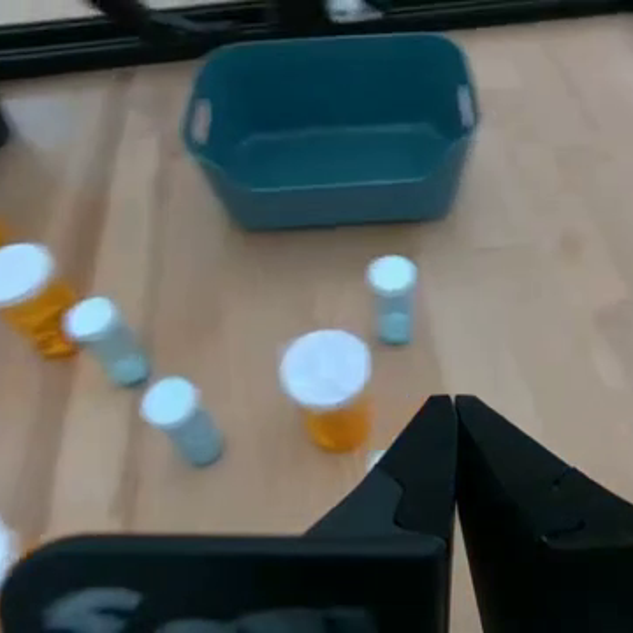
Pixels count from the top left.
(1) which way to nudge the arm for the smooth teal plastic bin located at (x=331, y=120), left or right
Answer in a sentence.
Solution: I'd say left.
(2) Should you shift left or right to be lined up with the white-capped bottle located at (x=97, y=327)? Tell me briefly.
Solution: Left, as far as I can tell.
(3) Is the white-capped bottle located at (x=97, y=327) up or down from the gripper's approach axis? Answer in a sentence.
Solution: Move the gripper down.
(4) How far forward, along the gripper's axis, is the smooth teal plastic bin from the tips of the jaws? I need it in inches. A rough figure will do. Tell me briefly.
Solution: The smooth teal plastic bin: 17 inches.
